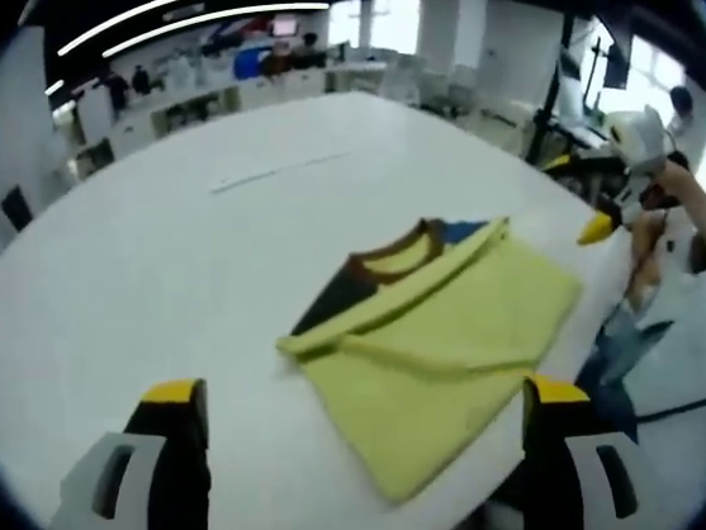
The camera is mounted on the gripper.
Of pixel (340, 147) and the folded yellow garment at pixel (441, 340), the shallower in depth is the folded yellow garment at pixel (441, 340).
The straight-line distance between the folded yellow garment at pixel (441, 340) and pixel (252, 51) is 2.653 meters.
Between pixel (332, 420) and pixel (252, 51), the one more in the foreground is pixel (332, 420).
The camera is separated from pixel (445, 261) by 0.305 meters.
